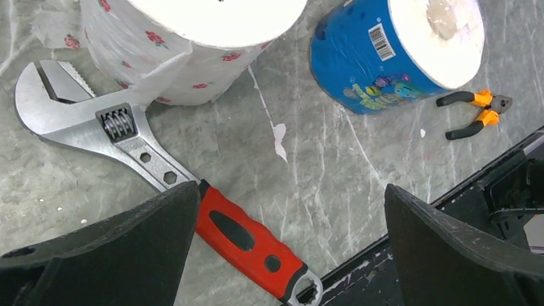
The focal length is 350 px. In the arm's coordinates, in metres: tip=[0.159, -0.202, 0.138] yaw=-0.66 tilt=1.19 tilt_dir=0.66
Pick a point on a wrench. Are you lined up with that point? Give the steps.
Wrench: at (96, 124)
Spot straight below the gripper: (209, 205)
Error right in the picture ≈ -0.075 m
Error up in the picture ≈ 0.046 m
Picture right, in the arm's axes = (cos(yaw), sin(yaw)) = (cos(-0.66), sin(-0.66)) = (0.790, -0.613)
Picture up, in the arm's axes = (-sin(yaw), cos(yaw)) = (0.613, 0.790)
Move = error right × picture right + error up × picture up = -0.075 × (0.790, -0.613) + 0.046 × (0.613, 0.790) = (-0.031, 0.082) m
Goal = tip + move = (0.159, -0.202) + (-0.031, 0.082) = (0.128, -0.120) m
Distance to move = √((-0.031)² + 0.082²) = 0.088 m
Lined up (within 0.02 m)? 0.088 ≥ 0.02, so no
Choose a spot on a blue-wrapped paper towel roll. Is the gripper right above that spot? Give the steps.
Blue-wrapped paper towel roll: at (400, 39)
Spot straight below the gripper: (209, 205)
Error right in the picture ≈ 0.097 m
Error up in the picture ≈ 0.112 m
Picture right, in the arm's axes = (cos(yaw), sin(yaw)) = (cos(-0.66), sin(-0.66)) = (0.790, -0.613)
Picture up, in the arm's axes = (-sin(yaw), cos(yaw)) = (0.613, 0.790)
Move = error right × picture right + error up × picture up = 0.097 × (0.790, -0.613) + 0.112 × (0.613, 0.790) = (0.145, 0.029) m
Goal = tip + move = (0.159, -0.202) + (0.145, 0.029) = (0.304, -0.173) m
Distance to move = √(0.145² + 0.029²) = 0.148 m
Lined up (within 0.02 m)? 0.148 ≥ 0.02, so no
